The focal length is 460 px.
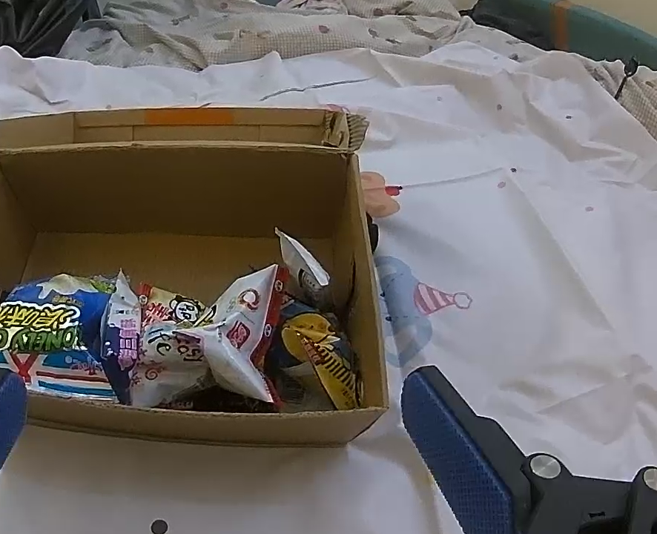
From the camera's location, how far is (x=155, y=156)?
0.302m

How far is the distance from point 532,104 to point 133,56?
0.823 meters

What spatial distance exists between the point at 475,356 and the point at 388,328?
0.077 metres

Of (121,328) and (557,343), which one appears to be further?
(557,343)

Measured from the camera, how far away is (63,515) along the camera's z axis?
218mm

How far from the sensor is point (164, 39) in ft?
2.961

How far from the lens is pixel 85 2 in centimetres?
69.9

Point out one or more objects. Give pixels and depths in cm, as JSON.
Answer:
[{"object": "cardboard box", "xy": [157, 423], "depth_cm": 22.7}]

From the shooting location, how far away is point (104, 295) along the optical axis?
0.835ft

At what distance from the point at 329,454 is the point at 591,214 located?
1.350ft

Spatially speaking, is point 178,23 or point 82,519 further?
point 178,23

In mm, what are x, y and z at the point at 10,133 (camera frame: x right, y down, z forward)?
(-263, -114, 304)

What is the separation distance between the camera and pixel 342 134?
376 mm

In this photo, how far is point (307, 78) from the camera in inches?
31.97

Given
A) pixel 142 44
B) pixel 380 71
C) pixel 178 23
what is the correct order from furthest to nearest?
1. pixel 178 23
2. pixel 142 44
3. pixel 380 71

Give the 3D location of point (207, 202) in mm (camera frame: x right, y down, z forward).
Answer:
(-94, -51, 345)

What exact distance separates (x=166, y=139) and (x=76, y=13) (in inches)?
20.50

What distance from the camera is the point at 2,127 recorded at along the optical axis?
0.957 feet
